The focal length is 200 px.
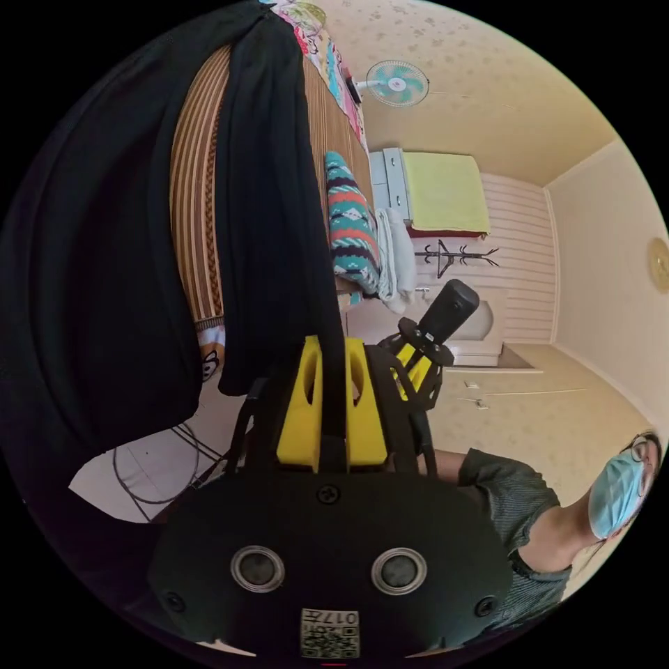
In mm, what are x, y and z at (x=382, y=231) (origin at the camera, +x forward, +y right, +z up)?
(790, 204, 492)

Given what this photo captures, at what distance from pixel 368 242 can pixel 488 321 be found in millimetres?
2849

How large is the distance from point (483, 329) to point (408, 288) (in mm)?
2503

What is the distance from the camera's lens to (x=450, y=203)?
1791mm

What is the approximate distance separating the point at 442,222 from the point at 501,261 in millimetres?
1137

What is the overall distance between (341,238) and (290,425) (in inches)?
20.97

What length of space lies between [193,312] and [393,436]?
19.1 cm

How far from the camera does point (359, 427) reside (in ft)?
0.23

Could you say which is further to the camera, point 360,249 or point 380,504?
point 360,249

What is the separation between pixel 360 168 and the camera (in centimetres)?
80.0

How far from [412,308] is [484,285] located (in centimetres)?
115.4

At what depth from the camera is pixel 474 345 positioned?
2578mm

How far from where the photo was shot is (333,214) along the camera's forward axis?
0.49 meters

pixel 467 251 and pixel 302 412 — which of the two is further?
pixel 467 251

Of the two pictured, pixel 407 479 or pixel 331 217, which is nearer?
pixel 407 479

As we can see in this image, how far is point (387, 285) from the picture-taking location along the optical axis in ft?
2.69

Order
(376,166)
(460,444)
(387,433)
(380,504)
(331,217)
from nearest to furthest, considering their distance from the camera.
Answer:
(380,504) < (387,433) < (331,217) < (460,444) < (376,166)

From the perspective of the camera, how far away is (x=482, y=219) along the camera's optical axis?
1715mm

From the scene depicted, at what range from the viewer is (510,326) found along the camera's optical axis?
2304mm

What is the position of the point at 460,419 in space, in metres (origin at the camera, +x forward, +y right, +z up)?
(1.065, 0.797, -0.499)

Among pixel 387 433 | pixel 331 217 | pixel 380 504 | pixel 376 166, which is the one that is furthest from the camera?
pixel 376 166

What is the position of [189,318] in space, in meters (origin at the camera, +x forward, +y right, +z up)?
(0.142, -0.128, 0.020)

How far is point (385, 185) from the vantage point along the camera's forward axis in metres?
1.80
